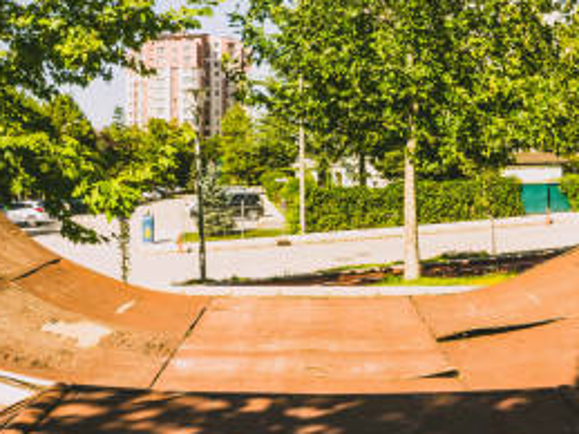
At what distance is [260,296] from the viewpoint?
1009 cm

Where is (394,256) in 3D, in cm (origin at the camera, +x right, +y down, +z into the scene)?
(458, 162, 3020)

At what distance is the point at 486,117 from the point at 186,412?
12.0m

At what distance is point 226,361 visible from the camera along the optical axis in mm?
6955

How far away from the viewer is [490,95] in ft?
49.9

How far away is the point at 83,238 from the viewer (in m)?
13.0

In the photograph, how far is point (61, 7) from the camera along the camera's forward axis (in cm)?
1102

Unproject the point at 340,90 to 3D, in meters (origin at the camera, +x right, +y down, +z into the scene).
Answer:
(1.20, -3.00, 15.67)

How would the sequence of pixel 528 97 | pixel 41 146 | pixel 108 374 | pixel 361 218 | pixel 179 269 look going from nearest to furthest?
pixel 108 374 → pixel 41 146 → pixel 528 97 → pixel 179 269 → pixel 361 218

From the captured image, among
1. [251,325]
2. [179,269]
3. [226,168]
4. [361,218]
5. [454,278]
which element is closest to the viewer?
[251,325]

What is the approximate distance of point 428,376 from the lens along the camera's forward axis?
6.51 metres

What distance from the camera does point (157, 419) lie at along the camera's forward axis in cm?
499

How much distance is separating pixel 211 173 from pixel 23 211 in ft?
53.8

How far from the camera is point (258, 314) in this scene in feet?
29.2

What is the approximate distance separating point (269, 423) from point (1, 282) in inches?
166

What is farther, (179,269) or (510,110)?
(179,269)

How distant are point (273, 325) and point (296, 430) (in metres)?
3.60

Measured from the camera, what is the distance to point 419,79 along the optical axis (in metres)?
15.0

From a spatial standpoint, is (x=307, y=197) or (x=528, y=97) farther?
(x=307, y=197)

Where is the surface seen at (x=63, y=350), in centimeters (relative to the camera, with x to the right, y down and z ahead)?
(-221, 127, 665)

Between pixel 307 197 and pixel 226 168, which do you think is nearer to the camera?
pixel 307 197

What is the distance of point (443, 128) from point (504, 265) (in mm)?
8877

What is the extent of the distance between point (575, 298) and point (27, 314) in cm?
620
